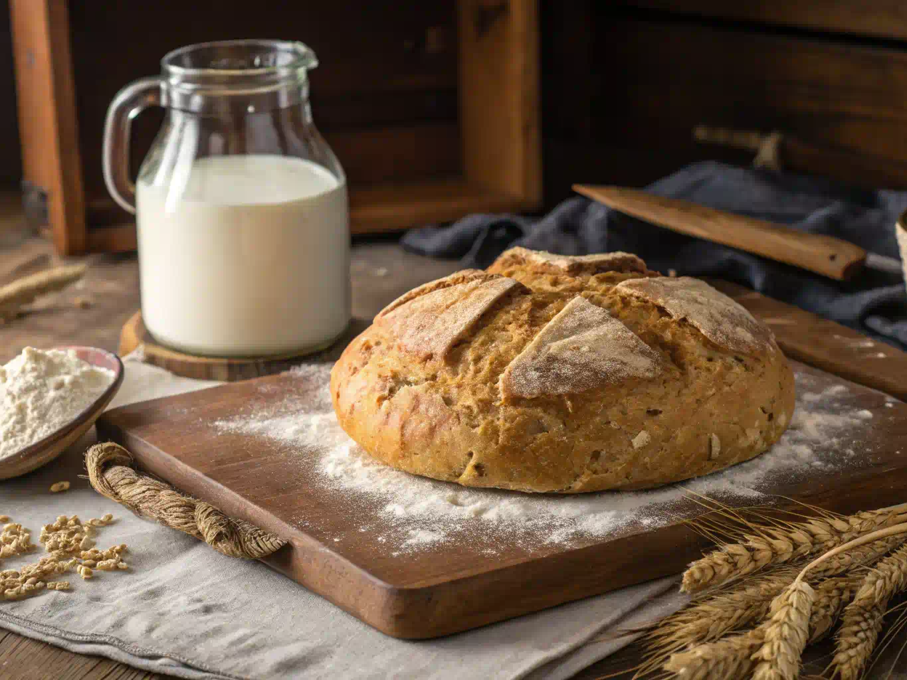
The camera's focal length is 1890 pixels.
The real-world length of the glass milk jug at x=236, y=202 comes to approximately seven inches.
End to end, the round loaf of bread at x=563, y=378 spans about nine inches.
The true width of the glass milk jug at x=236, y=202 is five inches.
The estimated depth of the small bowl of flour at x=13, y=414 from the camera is thirty-six inches.
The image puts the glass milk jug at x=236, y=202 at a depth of forty inches.
